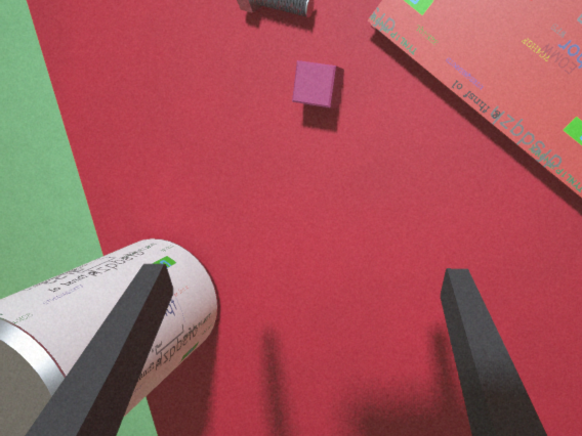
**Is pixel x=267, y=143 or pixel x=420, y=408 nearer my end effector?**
Looking at pixel x=267, y=143 and pixel x=420, y=408, the one closer to the robot's fingers is pixel x=267, y=143.

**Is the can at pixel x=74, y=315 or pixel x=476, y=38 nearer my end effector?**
Looking at the can at pixel x=74, y=315 and pixel x=476, y=38, the one closer to the robot's fingers is the can at pixel x=74, y=315.

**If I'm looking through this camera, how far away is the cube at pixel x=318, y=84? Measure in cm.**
From the lens, the cube at pixel x=318, y=84 is about 19.6 cm away.

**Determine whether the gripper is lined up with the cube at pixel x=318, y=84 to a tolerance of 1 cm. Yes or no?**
no

